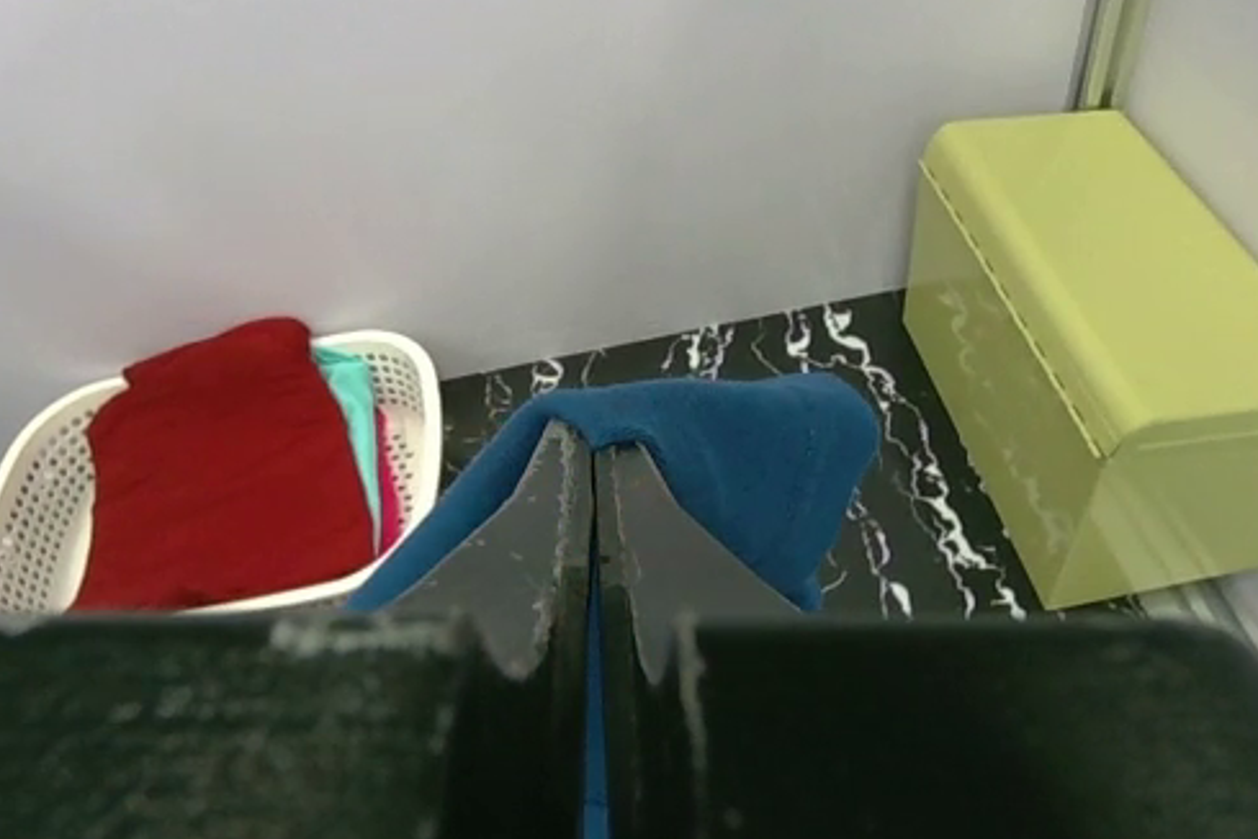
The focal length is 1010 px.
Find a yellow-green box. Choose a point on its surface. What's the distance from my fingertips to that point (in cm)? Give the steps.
Where the fingertips would meet: pixel (592, 443), depth ≈ 14.9 cm
Yellow-green box: pixel (1122, 343), depth ≈ 56.0 cm
Forward = object depth - fingertip depth = 56.0 - 14.9 = 41.1 cm
Right of the fingertips ≈ 29.2 cm
Down from the fingertips ≈ -0.2 cm
Distance = √(forward² + right² + down²) = √(41.1² + 29.2² + (-0.2)²) = 50.4 cm
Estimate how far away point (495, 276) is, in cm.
81.8
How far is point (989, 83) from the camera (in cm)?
73.9
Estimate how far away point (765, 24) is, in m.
0.680
